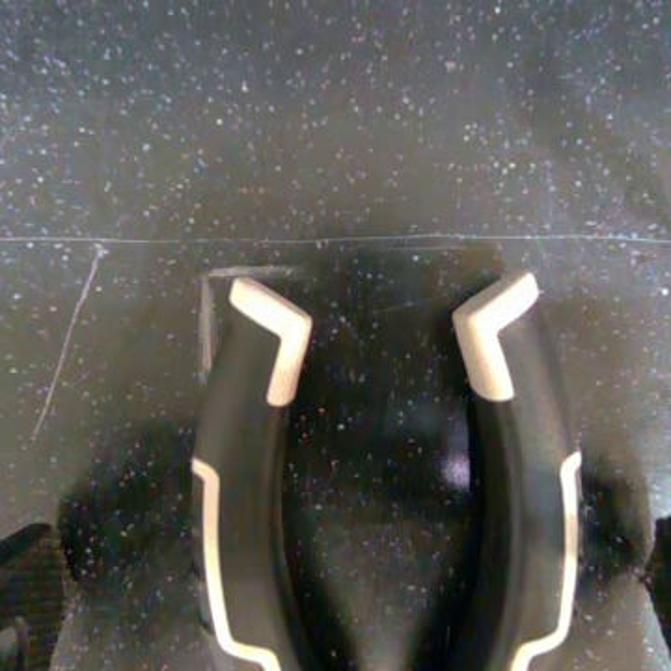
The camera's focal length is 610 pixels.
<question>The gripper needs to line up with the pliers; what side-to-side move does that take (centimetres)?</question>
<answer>Right by 2.4 cm</answer>
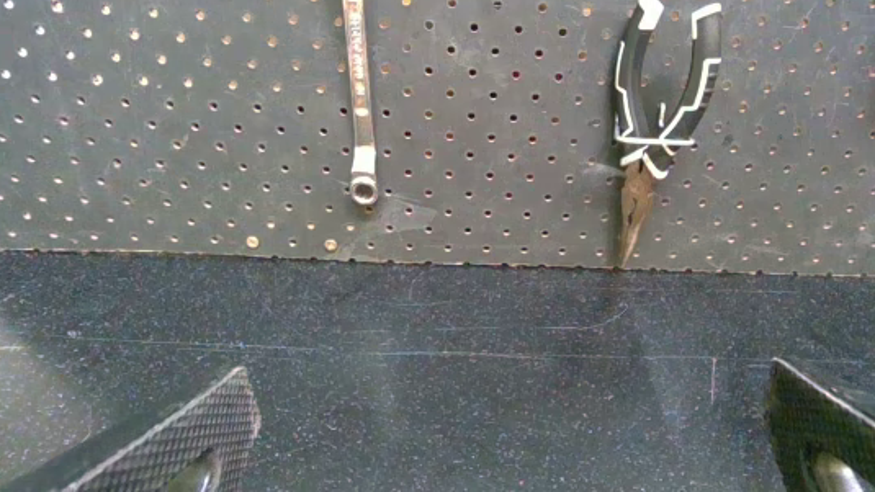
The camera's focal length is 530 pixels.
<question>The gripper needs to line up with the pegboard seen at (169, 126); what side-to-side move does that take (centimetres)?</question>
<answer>Left by 21.7 cm</answer>
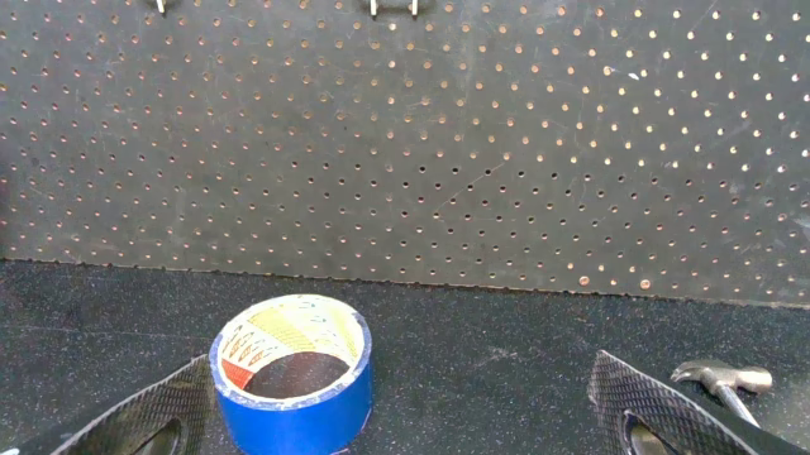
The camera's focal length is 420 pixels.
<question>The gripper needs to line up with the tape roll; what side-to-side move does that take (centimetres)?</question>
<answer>Left by 7.5 cm</answer>
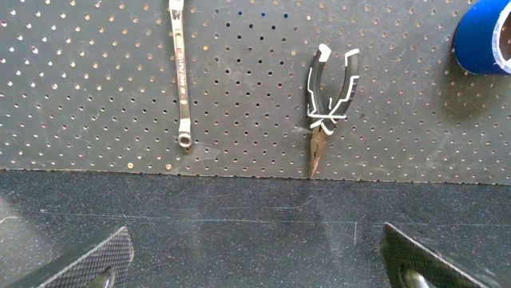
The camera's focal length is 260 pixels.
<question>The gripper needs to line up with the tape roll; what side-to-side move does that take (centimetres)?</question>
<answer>Right by 22.8 cm</answer>
